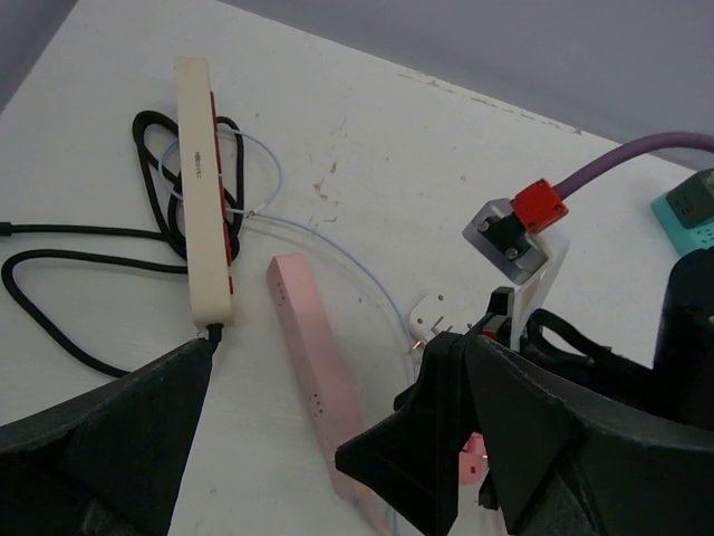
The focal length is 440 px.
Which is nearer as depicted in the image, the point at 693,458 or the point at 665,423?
the point at 693,458

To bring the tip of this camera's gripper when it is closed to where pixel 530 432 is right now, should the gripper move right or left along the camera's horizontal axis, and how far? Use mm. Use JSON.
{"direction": "right", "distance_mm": 45}

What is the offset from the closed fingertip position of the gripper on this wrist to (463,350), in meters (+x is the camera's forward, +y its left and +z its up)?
(0.036, -0.050, -0.009)

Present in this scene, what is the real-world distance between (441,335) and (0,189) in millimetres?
394

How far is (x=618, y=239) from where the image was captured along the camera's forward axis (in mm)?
565

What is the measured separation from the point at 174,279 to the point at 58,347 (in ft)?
0.323

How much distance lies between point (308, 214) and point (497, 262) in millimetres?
269

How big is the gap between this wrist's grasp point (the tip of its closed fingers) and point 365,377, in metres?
0.253

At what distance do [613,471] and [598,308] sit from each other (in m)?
0.500

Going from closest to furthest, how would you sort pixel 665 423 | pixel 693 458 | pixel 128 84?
pixel 693 458 → pixel 665 423 → pixel 128 84

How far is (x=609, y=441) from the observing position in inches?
2.64

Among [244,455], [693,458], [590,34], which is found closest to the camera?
[693,458]

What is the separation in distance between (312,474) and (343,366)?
8.9 cm

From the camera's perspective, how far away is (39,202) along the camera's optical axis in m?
0.370

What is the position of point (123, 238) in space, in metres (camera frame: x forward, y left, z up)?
(0.378, 0.211, 0.029)

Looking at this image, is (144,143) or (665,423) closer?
(665,423)

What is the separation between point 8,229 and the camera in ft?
1.129

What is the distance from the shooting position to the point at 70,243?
36.3 centimetres

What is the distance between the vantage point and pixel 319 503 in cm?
34.0

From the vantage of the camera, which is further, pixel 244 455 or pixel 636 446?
pixel 244 455

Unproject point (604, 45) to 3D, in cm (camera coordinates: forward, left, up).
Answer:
(55.8, -31.2, 29.4)

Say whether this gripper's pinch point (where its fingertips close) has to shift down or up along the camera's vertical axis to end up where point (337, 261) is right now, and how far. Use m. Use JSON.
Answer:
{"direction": "up", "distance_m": 0.034}

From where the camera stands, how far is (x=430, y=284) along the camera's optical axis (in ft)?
1.484

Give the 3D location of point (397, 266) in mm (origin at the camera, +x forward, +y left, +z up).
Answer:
(450, -35, 6)

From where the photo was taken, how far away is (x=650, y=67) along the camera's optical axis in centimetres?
57.9

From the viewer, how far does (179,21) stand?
0.498m

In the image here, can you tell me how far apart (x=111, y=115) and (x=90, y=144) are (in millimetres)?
39
